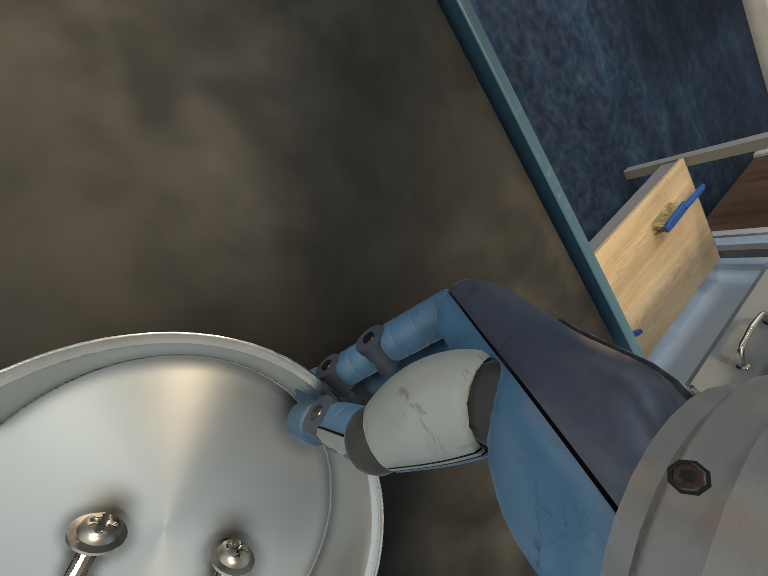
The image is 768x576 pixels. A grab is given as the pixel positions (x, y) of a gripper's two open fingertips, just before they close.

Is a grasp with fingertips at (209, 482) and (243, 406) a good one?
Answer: No

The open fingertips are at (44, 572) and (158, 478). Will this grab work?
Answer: Yes

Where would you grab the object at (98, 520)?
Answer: [[80, 565], [130, 476]]

